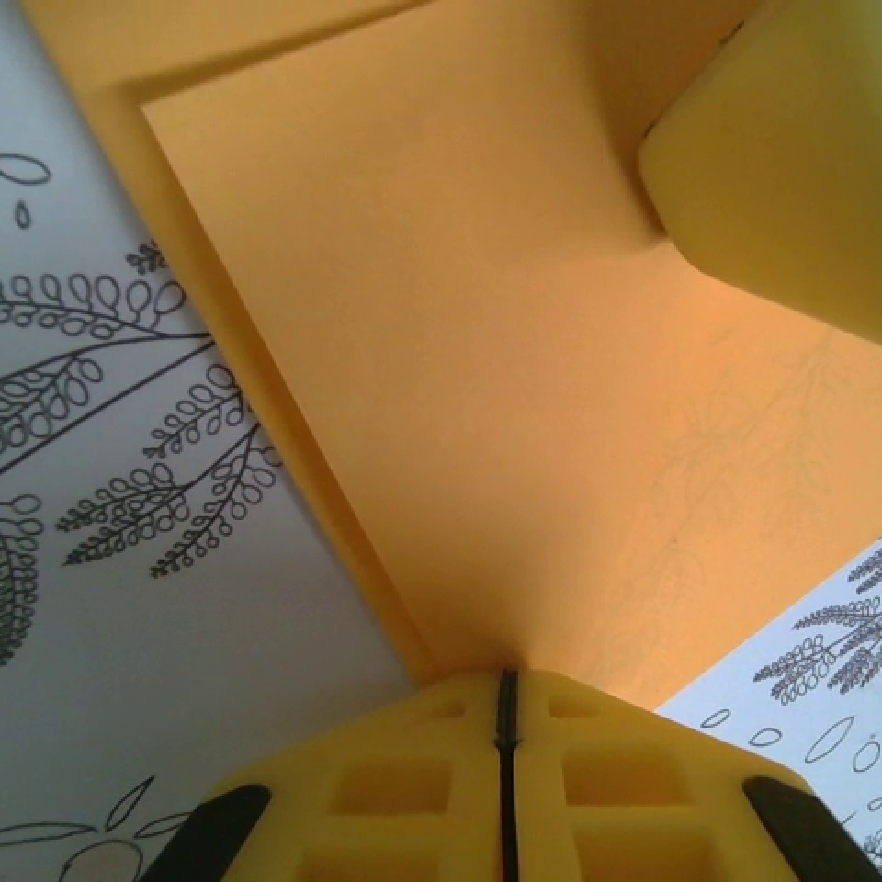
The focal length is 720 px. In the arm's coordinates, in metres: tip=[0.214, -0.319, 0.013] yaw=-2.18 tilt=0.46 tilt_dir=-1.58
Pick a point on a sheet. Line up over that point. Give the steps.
Sheet: at (504, 368)
Where the gripper would land: (503, 701)
Gap right in the picture ≈ -0.001 m
Gap up in the picture ≈ 0.045 m
Picture right, in the arm's axes = (cos(yaw), sin(yaw)) = (cos(-2.18), sin(-2.18)) = (-0.572, -0.820)
Picture up, in the arm's axes = (-sin(yaw), cos(yaw)) = (0.820, -0.572)
Move = gap right × picture right + gap up × picture up = -0.001 × (-0.572, -0.820) + 0.045 × (0.820, -0.572) = (0.037, -0.025) m
Target = tip + move = (0.214, -0.319) + (0.037, -0.025) = (0.251, -0.344) m
Distance to move = √(0.037² + (-0.025)²) = 0.045 m
Already lined up (within 0.02 m)? 0.045 ≥ 0.02, so no
